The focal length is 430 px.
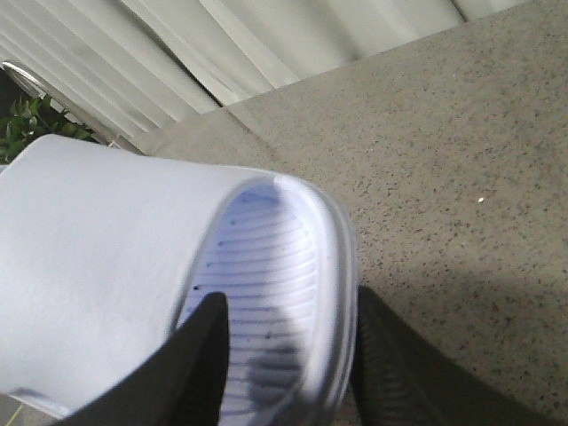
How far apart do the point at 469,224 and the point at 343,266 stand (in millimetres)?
219

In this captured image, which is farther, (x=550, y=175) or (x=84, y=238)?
(x=550, y=175)

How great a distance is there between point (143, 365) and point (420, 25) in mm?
515

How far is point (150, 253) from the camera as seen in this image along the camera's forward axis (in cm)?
11.4

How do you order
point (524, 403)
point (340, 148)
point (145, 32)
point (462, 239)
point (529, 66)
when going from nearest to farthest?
point (524, 403)
point (462, 239)
point (529, 66)
point (340, 148)
point (145, 32)

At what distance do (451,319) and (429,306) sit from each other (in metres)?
0.02

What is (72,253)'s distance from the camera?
0.12 metres

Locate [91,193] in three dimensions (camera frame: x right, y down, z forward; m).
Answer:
(-0.058, -0.003, 0.129)

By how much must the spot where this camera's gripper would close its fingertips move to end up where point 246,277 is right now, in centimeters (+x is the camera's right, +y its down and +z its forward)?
(-1.3, -1.0, 1.2)

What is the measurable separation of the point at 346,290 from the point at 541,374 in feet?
0.54

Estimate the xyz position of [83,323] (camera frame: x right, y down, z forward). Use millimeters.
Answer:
(-52, 30, 111)

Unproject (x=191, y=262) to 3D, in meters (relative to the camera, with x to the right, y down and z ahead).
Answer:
(-0.024, 0.015, 0.109)

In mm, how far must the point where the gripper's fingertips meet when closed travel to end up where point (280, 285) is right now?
12

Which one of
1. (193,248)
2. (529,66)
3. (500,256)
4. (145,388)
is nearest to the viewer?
(145,388)

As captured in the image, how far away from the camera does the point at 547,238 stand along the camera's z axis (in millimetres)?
252

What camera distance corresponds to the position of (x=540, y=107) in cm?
31.9

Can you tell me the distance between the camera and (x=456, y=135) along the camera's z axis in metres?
0.36

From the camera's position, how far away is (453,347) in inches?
9.80

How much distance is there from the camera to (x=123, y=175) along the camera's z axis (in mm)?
132

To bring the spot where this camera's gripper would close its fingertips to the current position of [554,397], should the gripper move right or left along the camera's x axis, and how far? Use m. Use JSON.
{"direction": "right", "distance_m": 0.122}

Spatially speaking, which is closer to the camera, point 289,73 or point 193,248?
point 193,248

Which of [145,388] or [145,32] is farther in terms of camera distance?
[145,32]

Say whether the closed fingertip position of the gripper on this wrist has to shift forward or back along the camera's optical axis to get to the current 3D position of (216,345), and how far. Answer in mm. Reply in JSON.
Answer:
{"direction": "back", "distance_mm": 19}

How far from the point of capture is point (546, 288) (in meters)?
0.23

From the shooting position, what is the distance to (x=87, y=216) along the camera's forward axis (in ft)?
0.41

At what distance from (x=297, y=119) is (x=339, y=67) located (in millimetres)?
101

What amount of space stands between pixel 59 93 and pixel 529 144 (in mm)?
1078
